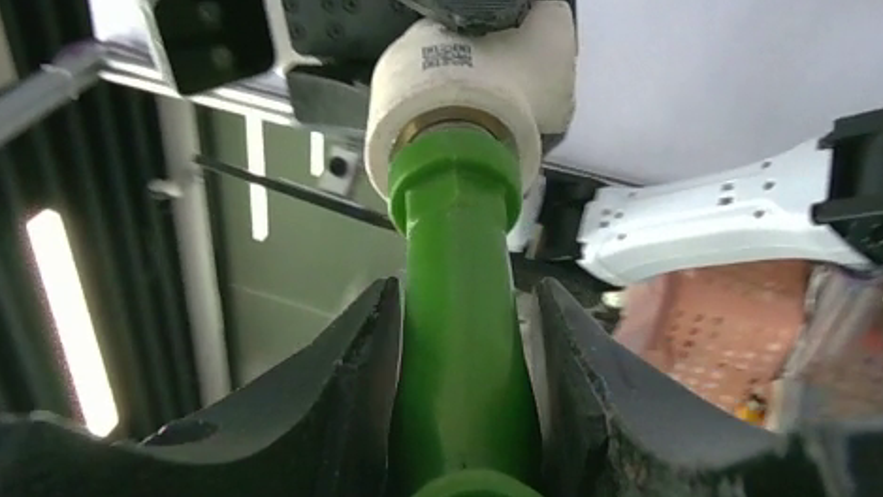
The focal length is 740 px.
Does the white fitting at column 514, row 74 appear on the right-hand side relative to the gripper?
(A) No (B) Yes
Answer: B
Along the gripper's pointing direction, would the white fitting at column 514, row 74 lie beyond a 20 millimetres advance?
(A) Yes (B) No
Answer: A
